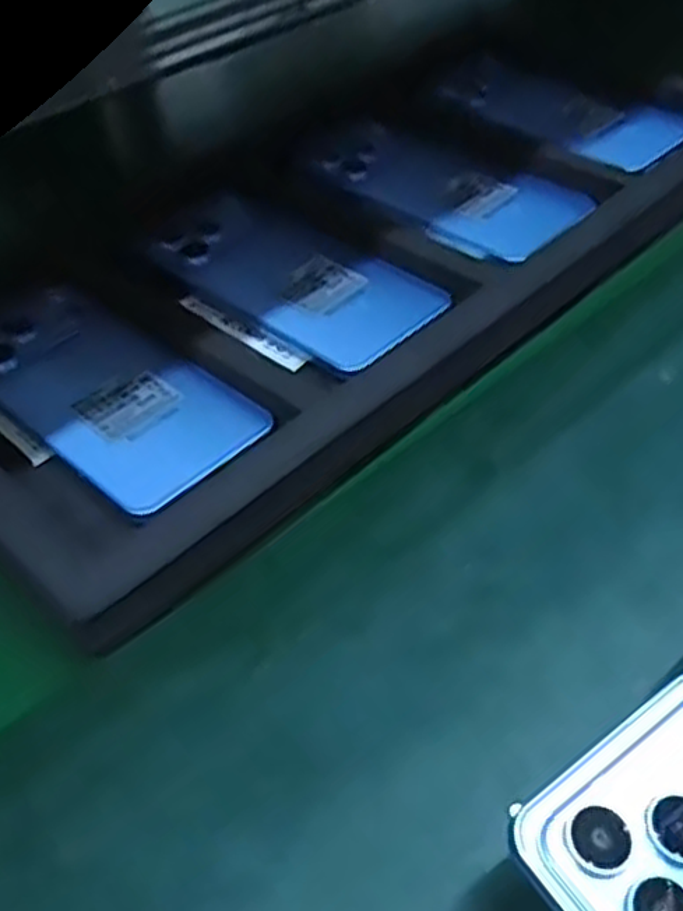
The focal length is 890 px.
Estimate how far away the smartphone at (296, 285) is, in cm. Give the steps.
Opposite edges: (167, 220), (406, 340)
True size parallel to the image plane ≈ 13.4 cm
Apparent size = √((406 - 167)² + (340 - 220)²) = 267 px
Distance from the camera = focal length × true size / apparent size = 890 × 13.4 / 267 = 44.7 cm
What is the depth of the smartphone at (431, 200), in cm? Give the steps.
Opposite edges: (302, 149), (559, 235)
True size parallel to the image plane ≈ 15.0 cm
Apparent size = √((559 - 302)² + (235 - 149)²) = 271 px
Distance from the camera = focal length × true size / apparent size = 890 × 15.0 / 271 = 49.3 cm
